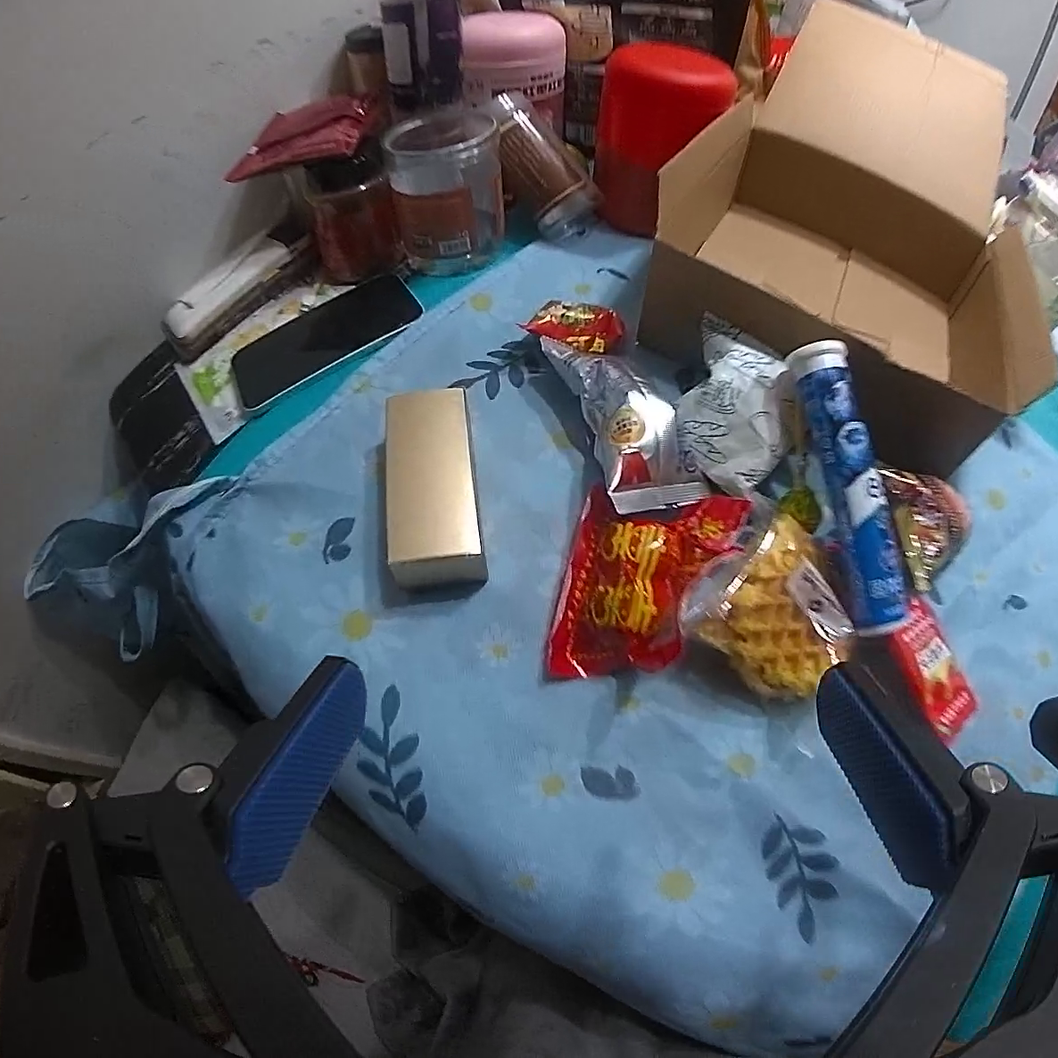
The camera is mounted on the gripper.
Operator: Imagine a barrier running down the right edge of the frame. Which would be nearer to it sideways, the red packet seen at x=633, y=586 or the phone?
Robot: The red packet.
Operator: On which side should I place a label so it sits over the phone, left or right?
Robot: Left.
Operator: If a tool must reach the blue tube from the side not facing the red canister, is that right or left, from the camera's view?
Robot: Right.
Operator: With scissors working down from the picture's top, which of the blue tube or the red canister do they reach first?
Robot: The red canister.
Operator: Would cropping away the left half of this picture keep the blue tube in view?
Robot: Yes.
